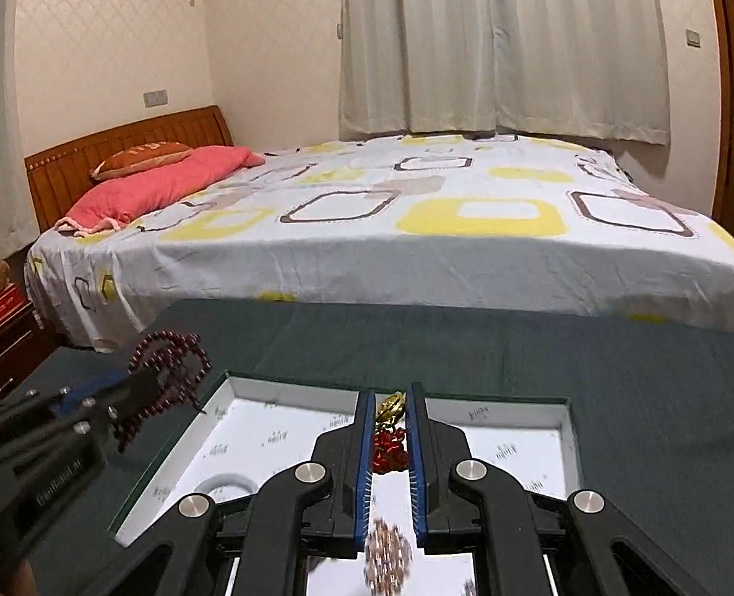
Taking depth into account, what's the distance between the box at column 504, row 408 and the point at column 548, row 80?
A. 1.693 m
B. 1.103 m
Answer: A
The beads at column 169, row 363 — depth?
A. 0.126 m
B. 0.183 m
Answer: B
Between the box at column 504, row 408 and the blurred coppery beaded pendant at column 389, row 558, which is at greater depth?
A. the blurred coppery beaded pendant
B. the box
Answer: B
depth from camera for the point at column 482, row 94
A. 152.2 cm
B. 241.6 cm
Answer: A
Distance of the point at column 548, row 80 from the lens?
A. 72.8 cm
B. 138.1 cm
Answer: B
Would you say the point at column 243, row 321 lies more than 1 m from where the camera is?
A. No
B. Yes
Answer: A
